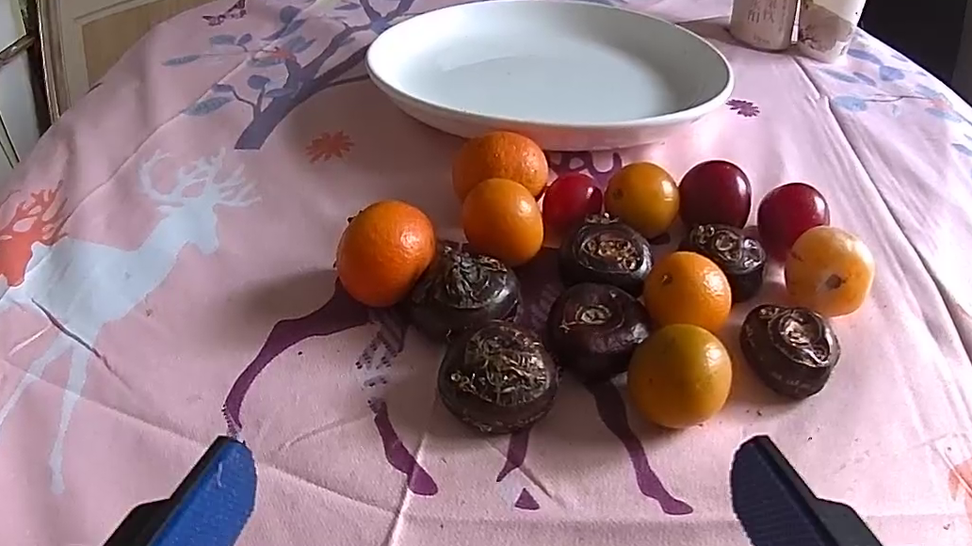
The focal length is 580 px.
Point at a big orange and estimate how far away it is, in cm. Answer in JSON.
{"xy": [501, 152], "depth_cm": 26.6}
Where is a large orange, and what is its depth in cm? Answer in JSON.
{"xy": [386, 246], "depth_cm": 22.5}
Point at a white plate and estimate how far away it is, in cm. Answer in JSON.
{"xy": [580, 76], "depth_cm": 41.1}
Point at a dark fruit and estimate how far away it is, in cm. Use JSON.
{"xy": [595, 327], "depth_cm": 21.6}
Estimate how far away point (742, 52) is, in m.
0.480
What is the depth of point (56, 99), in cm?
111.9
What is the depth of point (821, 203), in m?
0.252
